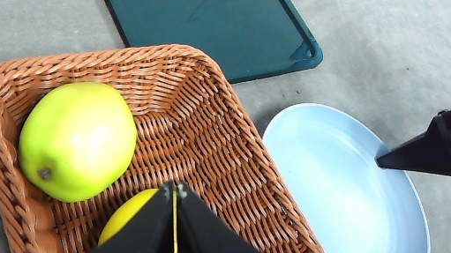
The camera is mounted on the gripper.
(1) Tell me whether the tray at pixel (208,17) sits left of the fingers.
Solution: No.
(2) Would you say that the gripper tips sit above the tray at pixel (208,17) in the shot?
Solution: No.
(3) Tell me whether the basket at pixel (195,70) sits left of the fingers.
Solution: No.
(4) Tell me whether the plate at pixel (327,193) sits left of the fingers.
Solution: No.
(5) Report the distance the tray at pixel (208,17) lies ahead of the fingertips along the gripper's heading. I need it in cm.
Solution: 36.7 centimetres.
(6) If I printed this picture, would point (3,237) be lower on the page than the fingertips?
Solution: Yes.
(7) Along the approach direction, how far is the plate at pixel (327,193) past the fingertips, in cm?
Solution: 24.4 centimetres.
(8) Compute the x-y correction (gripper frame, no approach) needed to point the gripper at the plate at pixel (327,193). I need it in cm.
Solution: 15.7 centimetres to the right / 15.0 centimetres down.
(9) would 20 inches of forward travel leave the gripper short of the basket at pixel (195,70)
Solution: No.
